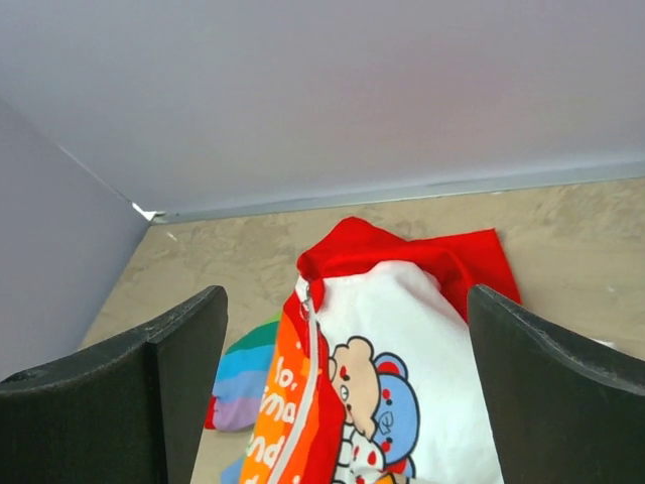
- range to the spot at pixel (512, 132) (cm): 51.0
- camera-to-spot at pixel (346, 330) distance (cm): 42.7
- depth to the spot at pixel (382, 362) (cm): 39.6
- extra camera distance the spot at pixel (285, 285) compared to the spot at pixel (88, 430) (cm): 56.1
